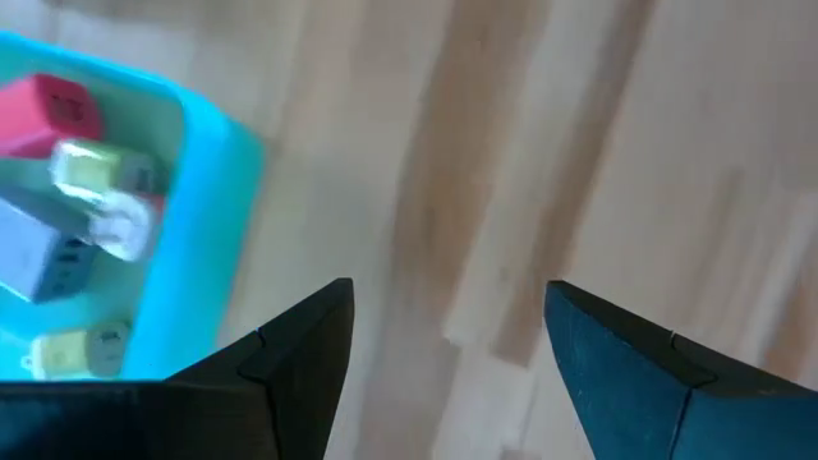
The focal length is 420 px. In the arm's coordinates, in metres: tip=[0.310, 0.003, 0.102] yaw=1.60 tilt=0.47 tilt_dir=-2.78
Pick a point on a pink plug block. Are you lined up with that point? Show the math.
Pink plug block: at (49, 114)
Going straight down, the gripper lands at: (464, 290)
Offset right in the image ~ -0.207 m
Offset up in the image ~ 0.089 m
Image right, in the arm's axes = (cos(yaw), sin(yaw)) = (cos(1.60), sin(1.60)) = (-0.029, 1.000)
Image up, in the arm's axes = (-sin(yaw), cos(yaw)) = (-1.000, -0.029)
Move = offset right * image right + offset up * image up = -0.207 * (-0.029, 1.000) + 0.089 * (-1.000, -0.029) = (-0.083, -0.210) m
New position = tip + move = (0.310, 0.003) + (-0.083, -0.210) = (0.227, -0.207) m
Distance to move = sqrt((-0.083)**2 + (-0.210)**2) = 0.226 m
Lined up (within 0.02 m)? 0.226 >= 0.02, so no
